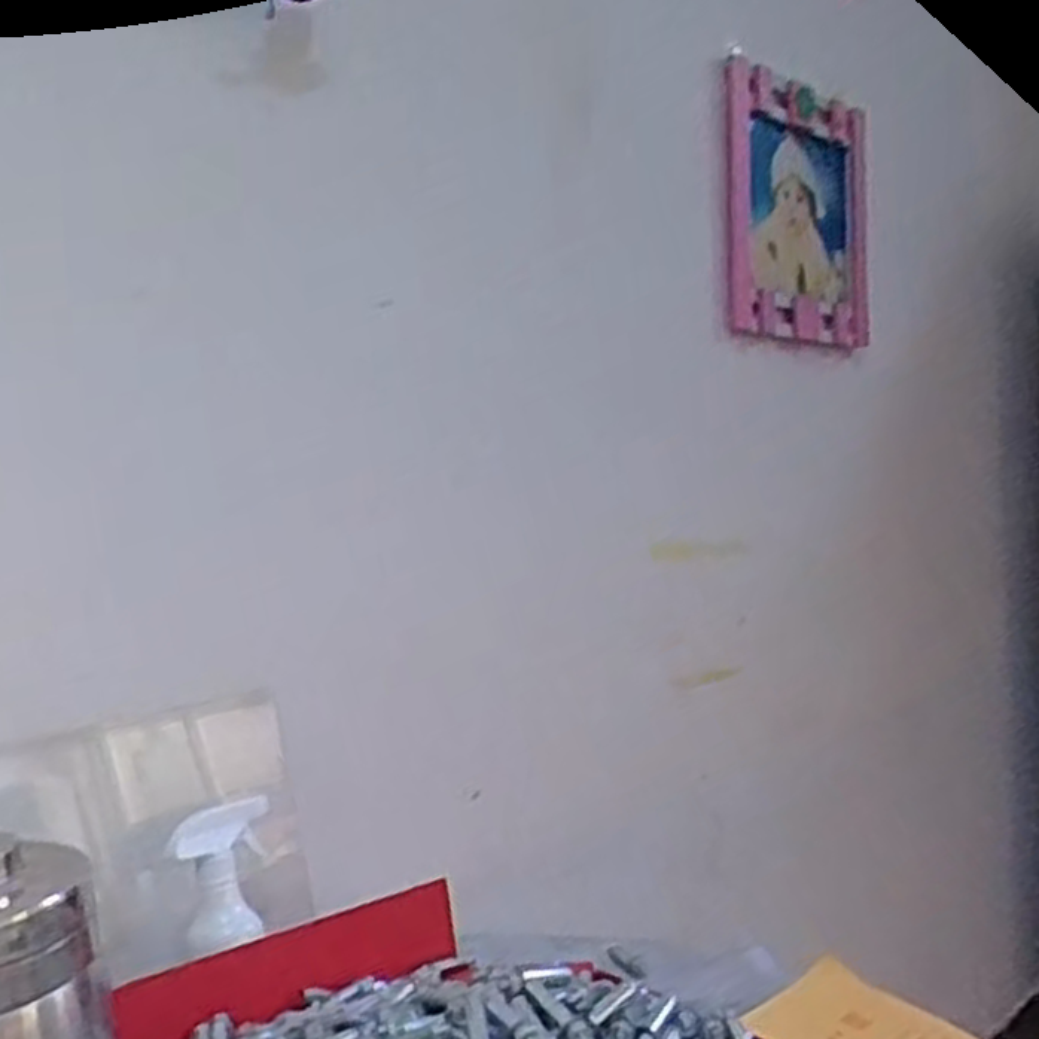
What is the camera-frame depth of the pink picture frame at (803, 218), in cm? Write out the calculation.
Opposite edges: (793, 79), (796, 345)
Physical size parallel to the image plane ~ 36.9 cm
Size in pixels = sqrt((796 - 793)**2 + (345 - 79)**2) = 266 px
Focal length ~ 1100 px
Distance = focal length * physical size / size in pixels = 1100 * 36.9 / 266 = 152.6 cm
